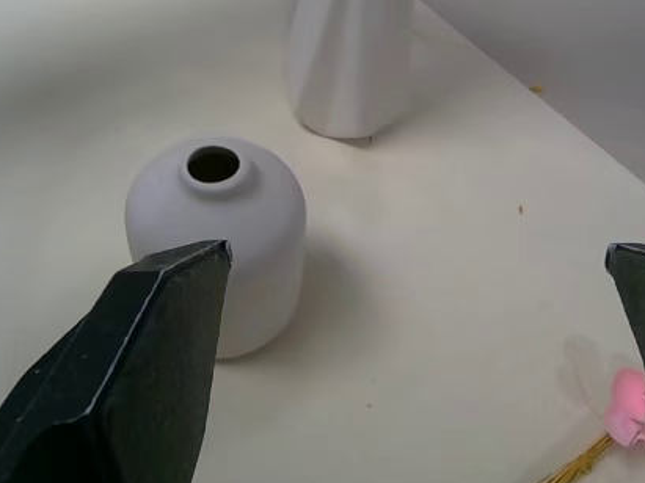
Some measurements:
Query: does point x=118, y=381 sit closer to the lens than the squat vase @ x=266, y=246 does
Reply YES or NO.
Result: YES
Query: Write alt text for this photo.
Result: A robot gripper reaches toward a pale, rounded vase on a white surface, with another vase behind it and a pink flower-like item at the lower right.
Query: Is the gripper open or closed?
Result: Open
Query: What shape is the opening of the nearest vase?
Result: The opening is round.
